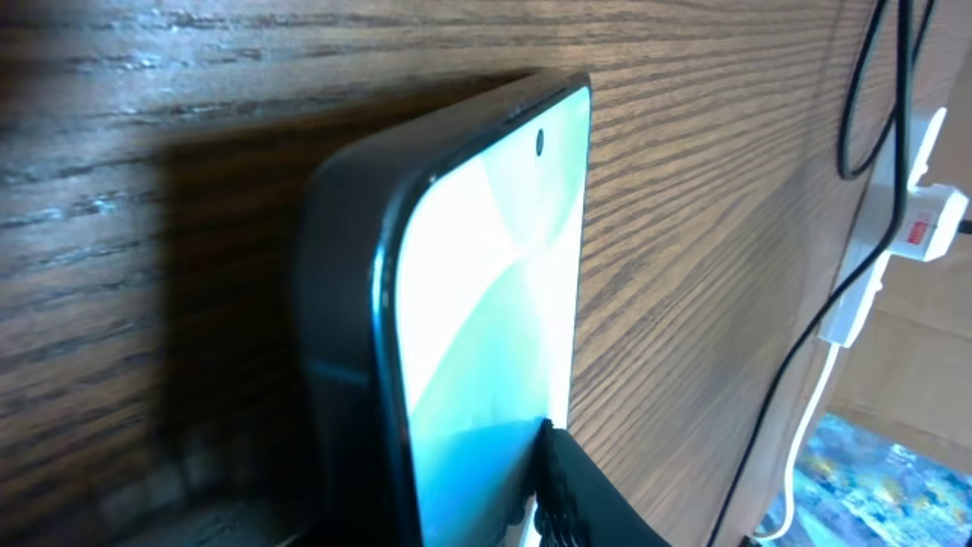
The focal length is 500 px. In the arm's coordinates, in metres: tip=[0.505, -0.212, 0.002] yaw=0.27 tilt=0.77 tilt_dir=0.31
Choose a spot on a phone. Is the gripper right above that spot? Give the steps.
Phone: at (436, 274)
Going straight down, the gripper lands at: (482, 449)
Offset right in the image: about -0.019 m
Offset up in the image: about 0.047 m
Image right, in the arm's axes = (cos(yaw), sin(yaw)) = (cos(0.27), sin(0.27)) = (0.964, 0.267)
Image up, in the arm's axes = (-sin(yaw), cos(yaw)) = (-0.267, 0.964)
Move = offset right * image right + offset up * image up = -0.019 * (0.964, 0.267) + 0.047 * (-0.267, 0.964) = (-0.031, 0.040) m
Goal = tip + move = (0.505, -0.212) + (-0.031, 0.040) = (0.474, -0.172) m
Length of the move = sqrt((-0.031)^2 + 0.040^2) = 0.051 m
Lined up (within 0.02 m)? 0.051 >= 0.02, so no
